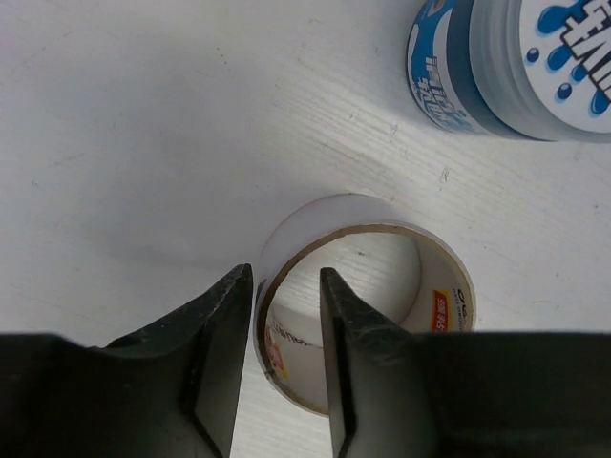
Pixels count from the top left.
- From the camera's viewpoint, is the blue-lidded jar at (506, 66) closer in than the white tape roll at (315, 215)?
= yes
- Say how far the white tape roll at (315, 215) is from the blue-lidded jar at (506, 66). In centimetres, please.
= 8.3
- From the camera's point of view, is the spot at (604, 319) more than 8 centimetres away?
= yes
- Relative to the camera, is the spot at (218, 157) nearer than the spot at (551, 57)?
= no
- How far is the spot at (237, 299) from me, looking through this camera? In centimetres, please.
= 12.2
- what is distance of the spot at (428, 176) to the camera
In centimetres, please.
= 17.0
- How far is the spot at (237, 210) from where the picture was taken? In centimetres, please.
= 16.8
